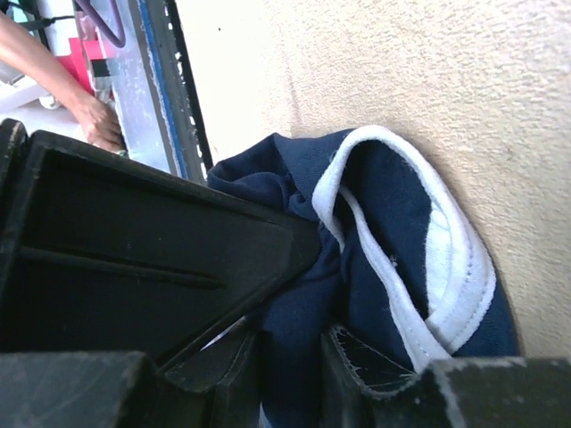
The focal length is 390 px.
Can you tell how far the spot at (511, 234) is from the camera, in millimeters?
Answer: 69 millimeters
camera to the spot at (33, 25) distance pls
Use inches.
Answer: 87.4 inches
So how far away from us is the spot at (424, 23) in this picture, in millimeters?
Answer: 75 millimeters
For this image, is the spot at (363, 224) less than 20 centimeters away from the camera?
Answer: yes
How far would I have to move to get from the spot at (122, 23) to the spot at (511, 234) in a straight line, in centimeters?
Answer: 42.7 centimeters
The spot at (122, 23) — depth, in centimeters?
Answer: 39.1 centimeters
